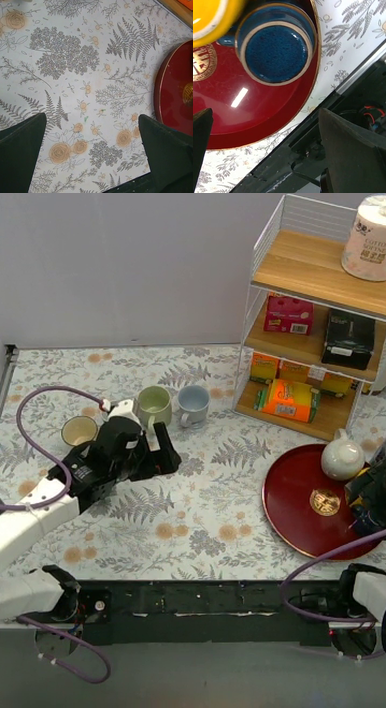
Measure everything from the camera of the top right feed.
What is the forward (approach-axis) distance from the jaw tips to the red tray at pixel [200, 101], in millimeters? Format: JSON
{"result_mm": 74}

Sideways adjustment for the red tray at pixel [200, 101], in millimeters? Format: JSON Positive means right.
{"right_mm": -93}

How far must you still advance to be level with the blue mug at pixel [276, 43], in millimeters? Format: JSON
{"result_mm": 24}

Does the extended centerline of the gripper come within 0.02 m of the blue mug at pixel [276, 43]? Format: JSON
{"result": false}

